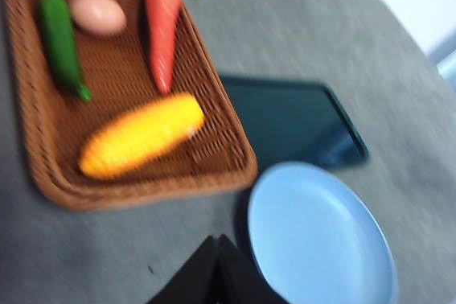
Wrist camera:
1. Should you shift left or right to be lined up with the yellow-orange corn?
Left
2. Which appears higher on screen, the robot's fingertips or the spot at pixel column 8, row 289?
The robot's fingertips
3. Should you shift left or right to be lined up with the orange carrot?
Left
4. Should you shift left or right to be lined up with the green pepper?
Left
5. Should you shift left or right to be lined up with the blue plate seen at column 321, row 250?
Right
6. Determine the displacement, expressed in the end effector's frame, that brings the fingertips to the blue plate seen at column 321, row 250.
Right: 4.7 inches; down: 7.0 inches; forward: 10.0 inches
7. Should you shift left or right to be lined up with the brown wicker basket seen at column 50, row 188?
Left
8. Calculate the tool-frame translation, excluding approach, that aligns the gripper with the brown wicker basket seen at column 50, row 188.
Left: 4.4 inches; down: 1.3 inches
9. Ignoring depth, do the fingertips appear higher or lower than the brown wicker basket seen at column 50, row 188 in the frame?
Lower
